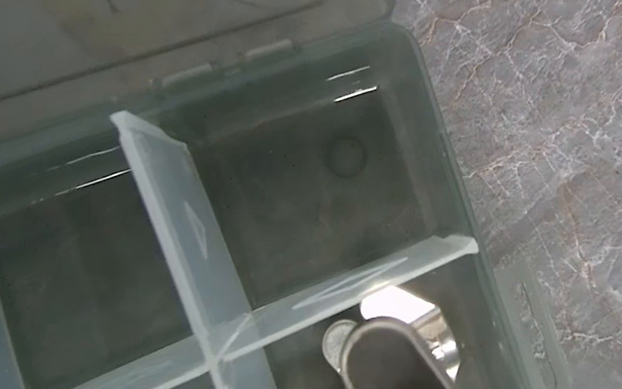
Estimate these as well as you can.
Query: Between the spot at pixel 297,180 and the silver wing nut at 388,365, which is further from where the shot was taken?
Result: The spot at pixel 297,180
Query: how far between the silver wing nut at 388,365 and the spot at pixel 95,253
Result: 127 millimetres
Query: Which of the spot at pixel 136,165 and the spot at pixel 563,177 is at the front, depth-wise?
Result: The spot at pixel 136,165
